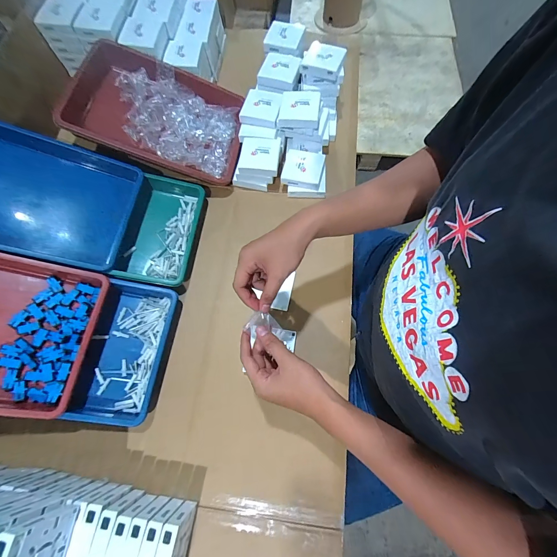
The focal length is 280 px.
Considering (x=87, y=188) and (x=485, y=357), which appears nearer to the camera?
(x=485, y=357)

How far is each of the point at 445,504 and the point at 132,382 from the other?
1.599ft

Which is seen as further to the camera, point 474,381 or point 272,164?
point 272,164

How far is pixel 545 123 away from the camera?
0.629 feet

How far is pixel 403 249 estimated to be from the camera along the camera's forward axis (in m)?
0.35

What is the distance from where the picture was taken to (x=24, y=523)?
12.82 inches

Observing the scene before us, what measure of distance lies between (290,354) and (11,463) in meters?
0.52

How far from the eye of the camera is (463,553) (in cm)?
27.3

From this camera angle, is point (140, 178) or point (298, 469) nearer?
point (298, 469)

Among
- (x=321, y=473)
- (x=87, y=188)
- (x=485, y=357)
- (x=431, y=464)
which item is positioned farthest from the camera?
(x=87, y=188)

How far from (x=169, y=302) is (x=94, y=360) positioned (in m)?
0.16

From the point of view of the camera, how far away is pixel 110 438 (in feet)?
1.60

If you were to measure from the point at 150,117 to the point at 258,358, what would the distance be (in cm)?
57.9

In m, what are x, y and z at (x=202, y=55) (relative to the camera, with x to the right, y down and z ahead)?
(-0.180, -0.527, 0.663)

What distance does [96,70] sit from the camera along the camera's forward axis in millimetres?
606

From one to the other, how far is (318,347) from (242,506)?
0.28 meters

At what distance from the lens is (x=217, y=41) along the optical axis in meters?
0.75

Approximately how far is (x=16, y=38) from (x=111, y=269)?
20.63 inches

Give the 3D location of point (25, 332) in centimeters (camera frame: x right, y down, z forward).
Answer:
(-41.9, 8.9, 46.7)

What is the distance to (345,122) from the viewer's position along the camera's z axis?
0.75 metres

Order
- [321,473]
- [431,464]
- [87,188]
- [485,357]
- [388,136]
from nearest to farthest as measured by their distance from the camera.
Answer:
[485,357]
[431,464]
[321,473]
[87,188]
[388,136]

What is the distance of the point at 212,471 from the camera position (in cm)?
46.5

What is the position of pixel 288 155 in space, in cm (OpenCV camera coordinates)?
(2.3, -28.1, 64.3)
